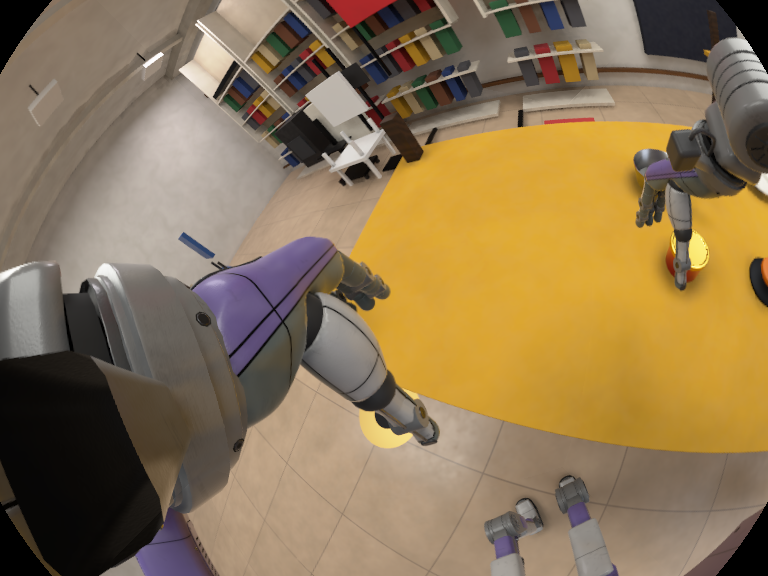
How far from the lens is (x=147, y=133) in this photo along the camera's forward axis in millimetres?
2811

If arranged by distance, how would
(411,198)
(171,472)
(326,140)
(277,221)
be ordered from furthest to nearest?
(277,221)
(326,140)
(411,198)
(171,472)

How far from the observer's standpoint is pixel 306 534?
111.8cm

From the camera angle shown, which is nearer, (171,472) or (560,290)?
(171,472)

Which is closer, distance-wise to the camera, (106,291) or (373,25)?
(106,291)

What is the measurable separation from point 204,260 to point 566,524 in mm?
5623

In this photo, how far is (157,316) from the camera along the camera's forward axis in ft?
0.12

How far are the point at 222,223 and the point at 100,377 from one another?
5451mm

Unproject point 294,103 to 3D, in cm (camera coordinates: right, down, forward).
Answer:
(-125.2, -258.2, 293.5)

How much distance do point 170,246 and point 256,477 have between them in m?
4.11

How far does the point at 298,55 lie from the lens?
2351 mm

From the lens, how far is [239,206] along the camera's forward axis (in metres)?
4.56

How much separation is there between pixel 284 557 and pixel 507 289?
217.8 centimetres

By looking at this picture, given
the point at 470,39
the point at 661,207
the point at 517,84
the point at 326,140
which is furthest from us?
the point at 326,140

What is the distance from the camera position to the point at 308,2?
4.739ft

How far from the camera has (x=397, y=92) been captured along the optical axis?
240.9 cm

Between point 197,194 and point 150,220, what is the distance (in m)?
1.03

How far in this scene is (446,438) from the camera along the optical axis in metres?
1.09

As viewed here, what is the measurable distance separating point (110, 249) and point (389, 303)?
508.4cm

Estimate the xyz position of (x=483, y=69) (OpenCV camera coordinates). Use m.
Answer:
(1.104, -2.425, 2.087)

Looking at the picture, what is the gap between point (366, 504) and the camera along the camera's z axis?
3.573 feet

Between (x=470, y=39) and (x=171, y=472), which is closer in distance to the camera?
(x=171, y=472)

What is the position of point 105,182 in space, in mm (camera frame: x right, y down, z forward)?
(-4716, -1786, 2415)
